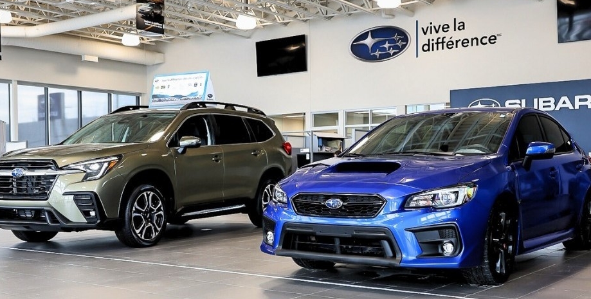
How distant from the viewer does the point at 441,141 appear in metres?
5.81

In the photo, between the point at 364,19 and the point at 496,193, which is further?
the point at 364,19

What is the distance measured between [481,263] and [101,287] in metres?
2.89

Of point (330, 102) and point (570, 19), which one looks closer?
point (570, 19)

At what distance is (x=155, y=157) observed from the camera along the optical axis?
7.84 meters

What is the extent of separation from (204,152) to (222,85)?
18.8 metres

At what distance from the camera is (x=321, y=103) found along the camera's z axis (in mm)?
24439

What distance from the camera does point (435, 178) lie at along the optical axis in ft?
16.1

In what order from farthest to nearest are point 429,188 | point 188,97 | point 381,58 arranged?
1. point 381,58
2. point 188,97
3. point 429,188

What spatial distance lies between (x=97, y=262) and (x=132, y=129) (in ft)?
6.85

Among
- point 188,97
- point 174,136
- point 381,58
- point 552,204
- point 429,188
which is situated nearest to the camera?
point 429,188

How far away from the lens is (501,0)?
67.5 ft

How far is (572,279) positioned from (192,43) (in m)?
23.9

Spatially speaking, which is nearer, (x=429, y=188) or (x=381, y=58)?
(x=429, y=188)

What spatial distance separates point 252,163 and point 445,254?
16.0ft

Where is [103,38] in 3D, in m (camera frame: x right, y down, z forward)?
(-7.67, -4.44, 27.49)

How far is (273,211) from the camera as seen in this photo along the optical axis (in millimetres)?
5442

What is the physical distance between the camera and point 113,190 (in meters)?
7.33

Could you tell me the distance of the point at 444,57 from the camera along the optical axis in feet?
71.0

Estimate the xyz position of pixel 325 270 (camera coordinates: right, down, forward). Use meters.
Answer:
(0.26, 1.06, 6.07)

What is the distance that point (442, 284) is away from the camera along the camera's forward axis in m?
5.37

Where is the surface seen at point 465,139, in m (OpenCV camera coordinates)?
(1.41, -0.09, 5.75)

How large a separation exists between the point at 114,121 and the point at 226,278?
12.2 feet
